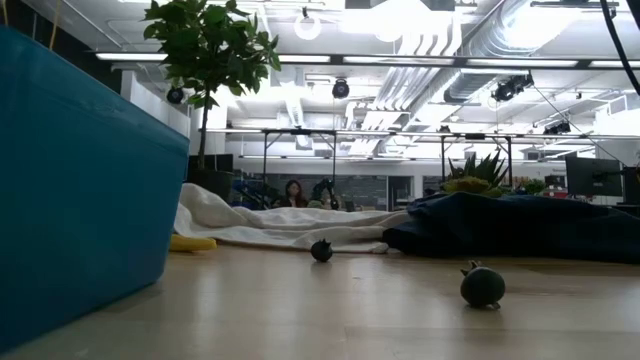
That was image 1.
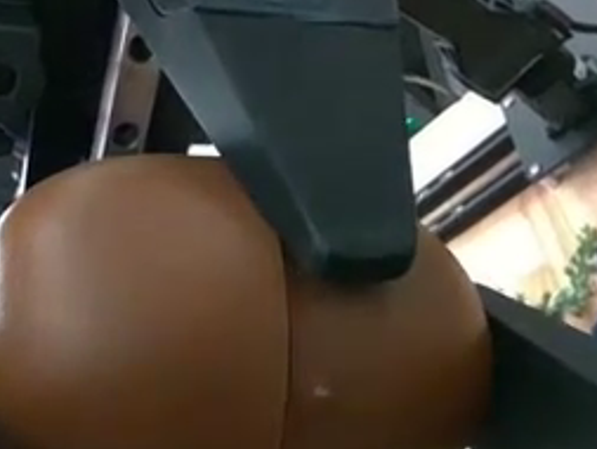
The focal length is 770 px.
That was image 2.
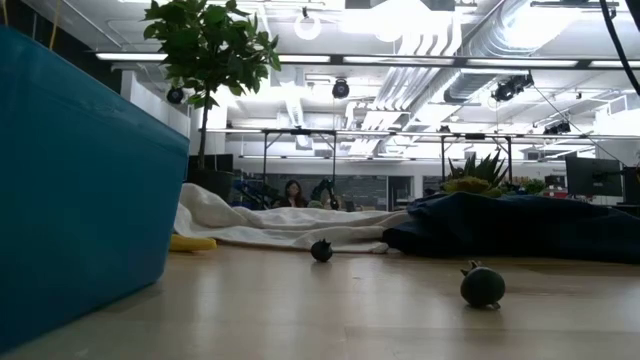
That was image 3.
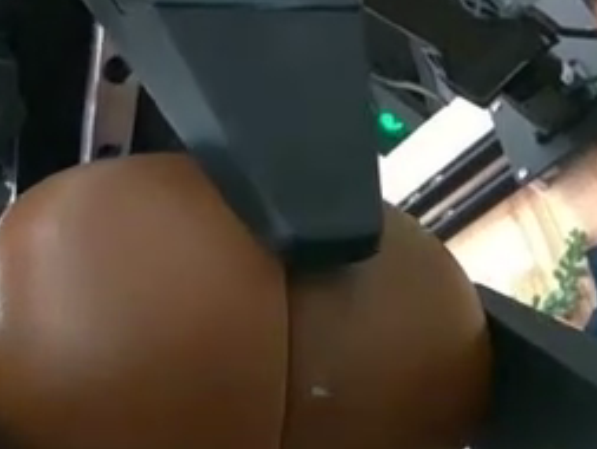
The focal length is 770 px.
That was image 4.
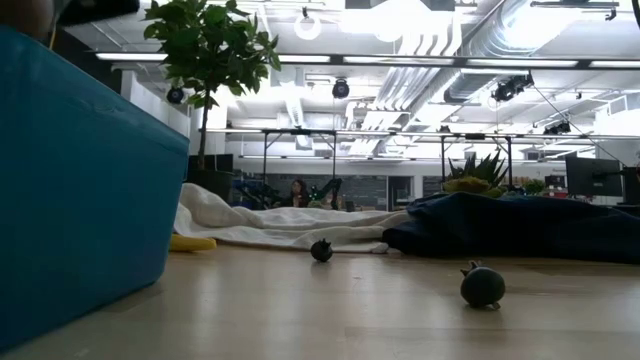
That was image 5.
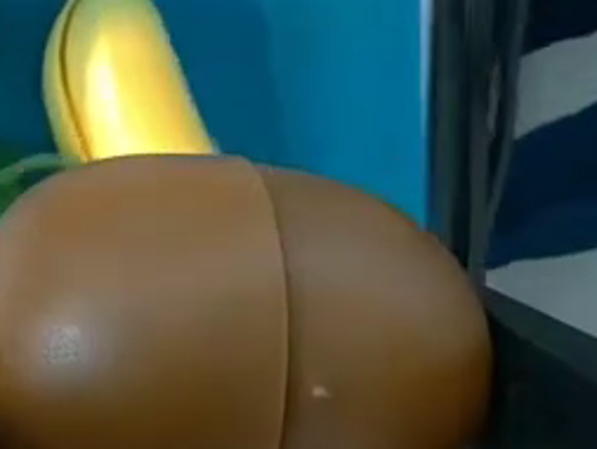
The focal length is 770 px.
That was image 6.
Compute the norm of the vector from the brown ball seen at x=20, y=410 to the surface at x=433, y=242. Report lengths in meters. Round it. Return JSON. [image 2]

{"estimate_m": 0.05}

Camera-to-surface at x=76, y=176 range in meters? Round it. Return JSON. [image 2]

{"estimate_m": 0.09}

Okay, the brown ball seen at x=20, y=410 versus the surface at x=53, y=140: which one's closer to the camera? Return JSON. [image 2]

{"estimate": "brown ball seen at x=20, y=410"}

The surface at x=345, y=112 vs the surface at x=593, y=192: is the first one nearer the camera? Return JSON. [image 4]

{"estimate": true}

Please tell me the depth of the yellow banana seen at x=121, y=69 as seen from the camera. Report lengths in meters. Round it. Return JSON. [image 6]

{"estimate_m": 0.18}

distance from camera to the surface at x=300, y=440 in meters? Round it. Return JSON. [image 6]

{"estimate_m": 0.08}

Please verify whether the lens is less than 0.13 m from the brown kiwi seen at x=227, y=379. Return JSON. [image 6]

{"estimate": true}

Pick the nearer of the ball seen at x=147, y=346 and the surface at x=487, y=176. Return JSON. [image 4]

{"estimate": "ball seen at x=147, y=346"}

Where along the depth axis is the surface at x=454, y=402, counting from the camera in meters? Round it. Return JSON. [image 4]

{"estimate_m": 0.09}

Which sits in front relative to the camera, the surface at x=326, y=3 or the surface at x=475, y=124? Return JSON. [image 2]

{"estimate": "surface at x=326, y=3"}

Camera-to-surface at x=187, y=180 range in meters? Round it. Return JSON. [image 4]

{"estimate_m": 0.09}

